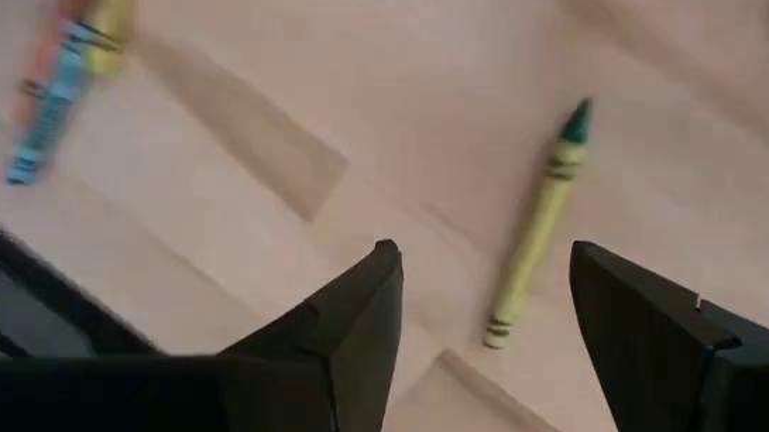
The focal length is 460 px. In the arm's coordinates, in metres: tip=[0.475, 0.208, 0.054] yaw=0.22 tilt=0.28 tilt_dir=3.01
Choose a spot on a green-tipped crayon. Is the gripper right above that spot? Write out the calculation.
Green-tipped crayon: pixel (536, 228)
Where the gripper would land: (521, 196)
Offset right in the image ≈ 0.006 m
Offset up in the image ≈ -0.011 m
Image right, in the arm's axes = (cos(yaw), sin(yaw)) = (cos(0.22), sin(0.22)) = (0.976, 0.218)
Image up, in the arm's axes = (-sin(yaw), cos(yaw)) = (-0.218, 0.976)
Move = offset right * image right + offset up * image up = 0.006 * (0.976, 0.218) + (-0.011) * (-0.218, 0.976) = (0.008, -0.009) m
Goal = tip + move = (0.475, 0.208) + (0.008, -0.009) = (0.483, 0.199) m
Distance to move = sqrt(0.008^2 + (-0.009)^2) = 0.012 m
Lined up (within 0.02 m)? 0.012 < 0.02, so yes
